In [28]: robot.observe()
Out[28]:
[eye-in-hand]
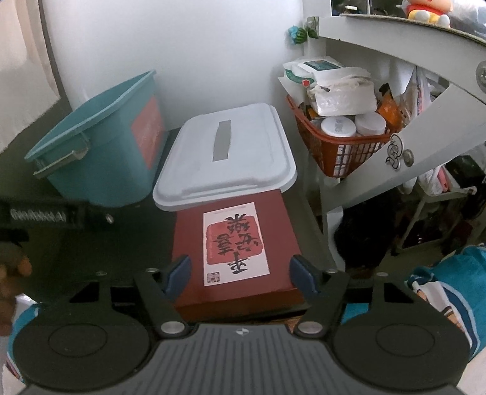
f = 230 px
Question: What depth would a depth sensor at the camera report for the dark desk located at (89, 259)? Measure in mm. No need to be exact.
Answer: around 271 millimetres

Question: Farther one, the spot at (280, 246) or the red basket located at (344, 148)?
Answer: the red basket located at (344, 148)

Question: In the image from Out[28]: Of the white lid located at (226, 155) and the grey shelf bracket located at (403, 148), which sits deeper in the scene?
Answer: the white lid

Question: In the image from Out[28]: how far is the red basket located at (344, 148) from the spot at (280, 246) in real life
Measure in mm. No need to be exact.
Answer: around 199 millimetres

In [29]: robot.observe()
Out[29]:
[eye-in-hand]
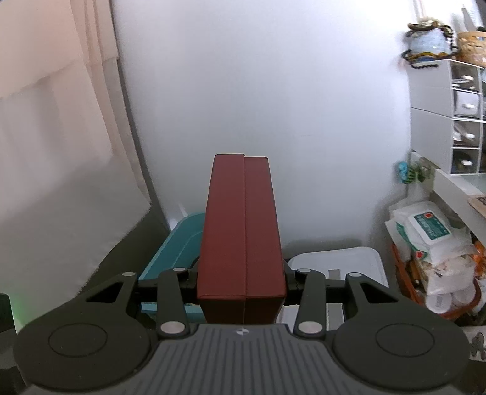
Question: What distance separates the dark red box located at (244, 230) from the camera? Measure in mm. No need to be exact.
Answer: around 103 millimetres

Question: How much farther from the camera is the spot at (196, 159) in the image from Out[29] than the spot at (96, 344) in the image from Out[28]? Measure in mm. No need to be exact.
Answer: 495 millimetres

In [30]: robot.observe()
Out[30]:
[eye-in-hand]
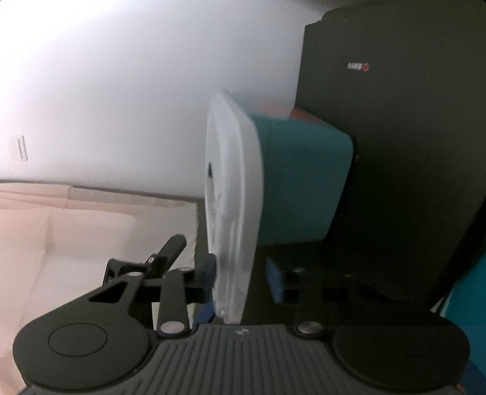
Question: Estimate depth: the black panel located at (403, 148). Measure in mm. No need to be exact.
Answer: around 176 millimetres

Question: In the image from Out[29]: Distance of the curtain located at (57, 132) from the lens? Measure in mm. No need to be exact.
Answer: around 309 millimetres

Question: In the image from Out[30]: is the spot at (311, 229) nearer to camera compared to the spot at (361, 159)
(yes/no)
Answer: no

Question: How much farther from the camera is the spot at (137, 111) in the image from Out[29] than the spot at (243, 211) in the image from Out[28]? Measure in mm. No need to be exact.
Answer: 291 millimetres

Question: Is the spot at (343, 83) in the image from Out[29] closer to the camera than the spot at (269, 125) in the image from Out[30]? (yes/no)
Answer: no

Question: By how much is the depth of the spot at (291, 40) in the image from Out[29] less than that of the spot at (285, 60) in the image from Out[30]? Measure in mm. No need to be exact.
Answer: 78 millimetres

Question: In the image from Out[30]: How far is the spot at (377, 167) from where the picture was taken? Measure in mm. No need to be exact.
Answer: around 215 millimetres

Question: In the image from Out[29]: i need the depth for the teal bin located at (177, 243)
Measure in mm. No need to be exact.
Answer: around 468 millimetres

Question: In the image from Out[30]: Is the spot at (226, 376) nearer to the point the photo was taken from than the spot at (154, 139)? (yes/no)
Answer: yes

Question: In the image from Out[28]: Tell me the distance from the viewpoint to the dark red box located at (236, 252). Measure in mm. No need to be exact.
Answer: around 184 millimetres

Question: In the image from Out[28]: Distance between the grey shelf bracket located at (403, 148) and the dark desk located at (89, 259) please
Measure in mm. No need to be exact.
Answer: around 407 millimetres

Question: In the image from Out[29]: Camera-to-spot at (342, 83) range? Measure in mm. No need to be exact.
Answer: around 395 millimetres

